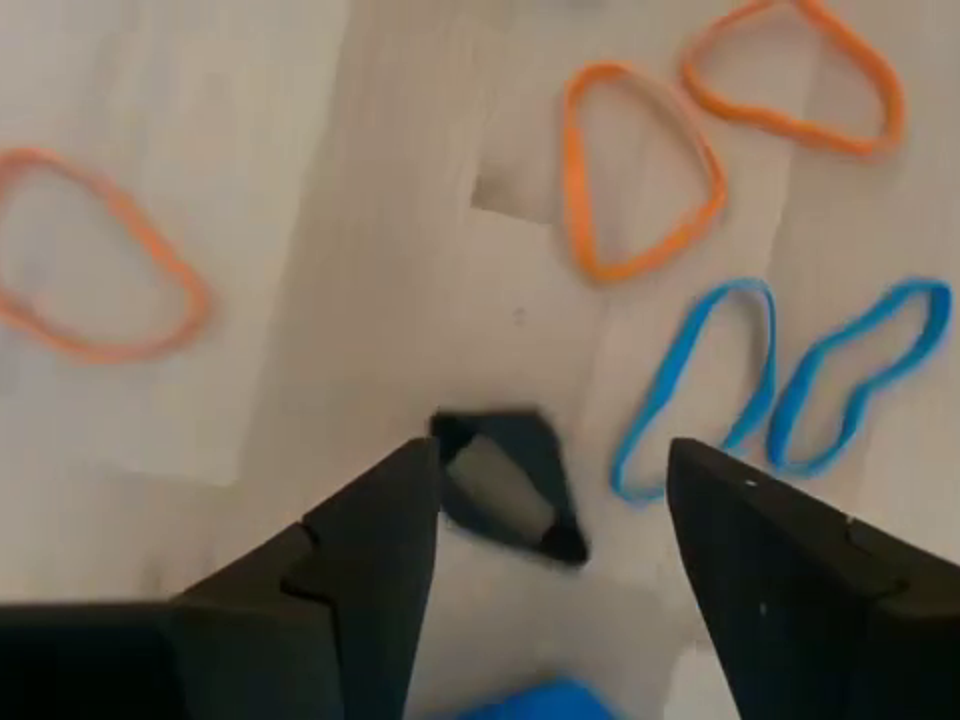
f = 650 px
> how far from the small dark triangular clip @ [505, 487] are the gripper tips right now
~8.5 centimetres
